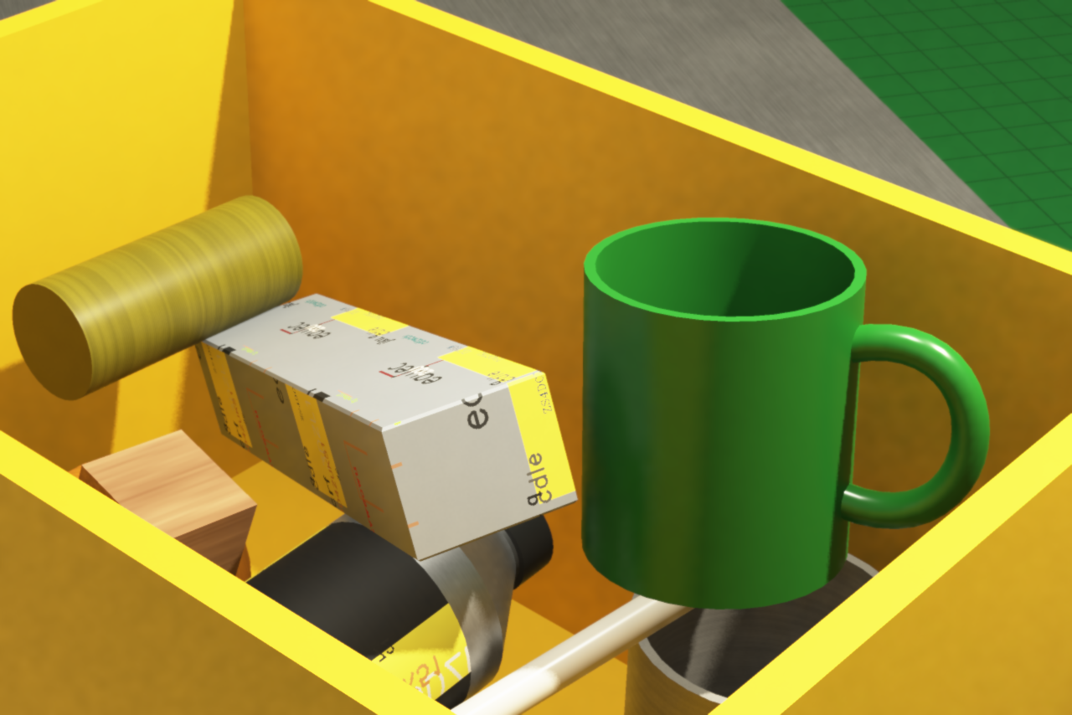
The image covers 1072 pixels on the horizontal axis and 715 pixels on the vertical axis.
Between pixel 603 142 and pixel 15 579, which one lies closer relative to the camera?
pixel 15 579

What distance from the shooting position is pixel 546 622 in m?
0.787

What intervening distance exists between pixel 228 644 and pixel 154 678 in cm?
3.6

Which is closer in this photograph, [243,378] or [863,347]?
[863,347]

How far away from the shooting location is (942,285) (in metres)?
0.606

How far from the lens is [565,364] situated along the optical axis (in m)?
0.726

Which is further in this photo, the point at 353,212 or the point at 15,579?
the point at 353,212

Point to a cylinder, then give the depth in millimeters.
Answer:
(156,296), 673 millimeters

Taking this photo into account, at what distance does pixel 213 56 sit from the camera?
76.1 centimetres

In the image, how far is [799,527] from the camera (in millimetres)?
572

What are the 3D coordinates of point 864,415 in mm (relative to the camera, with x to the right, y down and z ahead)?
(98, 17, 645)

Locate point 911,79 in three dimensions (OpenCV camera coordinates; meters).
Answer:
(0.471, -0.349, 2.700)

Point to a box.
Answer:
[390,422]

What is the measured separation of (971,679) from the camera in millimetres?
504

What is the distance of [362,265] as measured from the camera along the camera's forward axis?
2.551 feet

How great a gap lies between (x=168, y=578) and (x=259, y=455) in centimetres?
22.3

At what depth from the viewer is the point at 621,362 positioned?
0.560 meters

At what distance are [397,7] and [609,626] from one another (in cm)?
23.1

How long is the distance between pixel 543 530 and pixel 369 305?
0.598 feet
